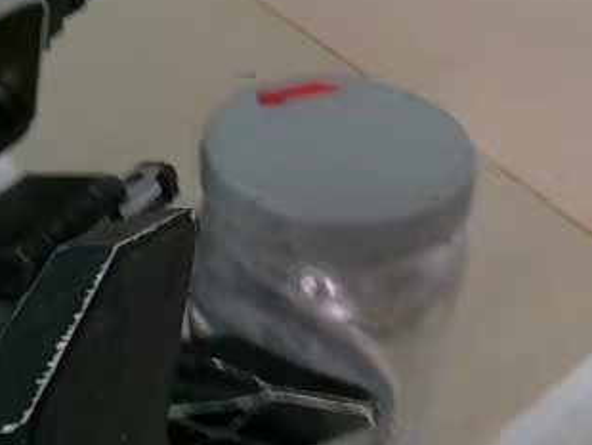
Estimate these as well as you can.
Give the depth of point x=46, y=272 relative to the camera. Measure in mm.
~77 mm.

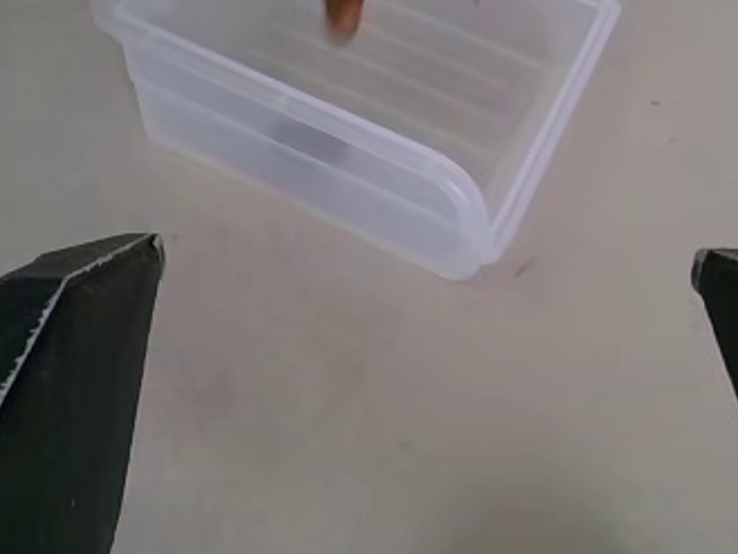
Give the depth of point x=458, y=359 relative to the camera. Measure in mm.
~217 mm.

